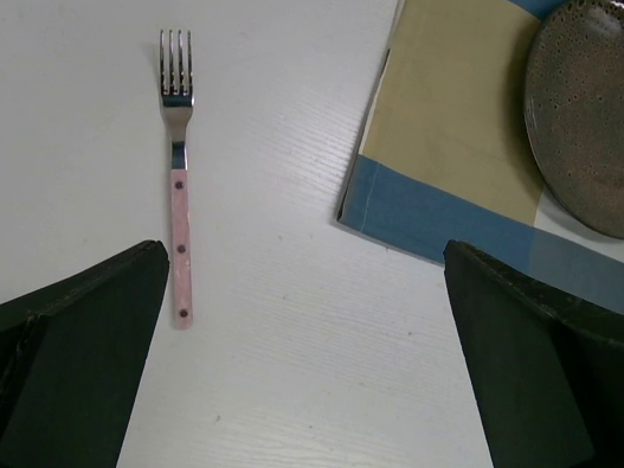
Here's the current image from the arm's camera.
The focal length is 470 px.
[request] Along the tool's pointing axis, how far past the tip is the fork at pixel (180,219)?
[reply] 4.7 in.
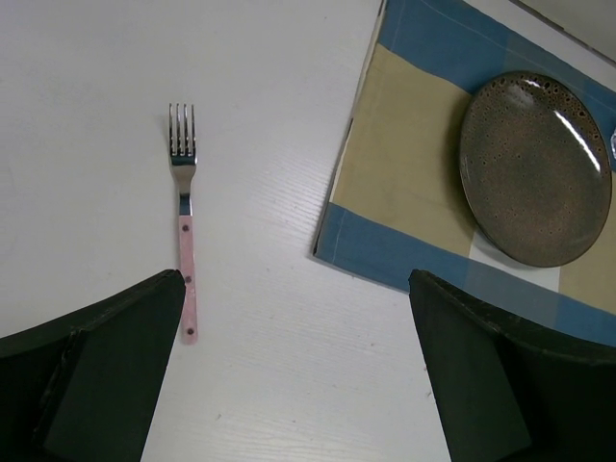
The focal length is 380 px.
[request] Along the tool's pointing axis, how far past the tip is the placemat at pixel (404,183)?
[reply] 8.8 in.
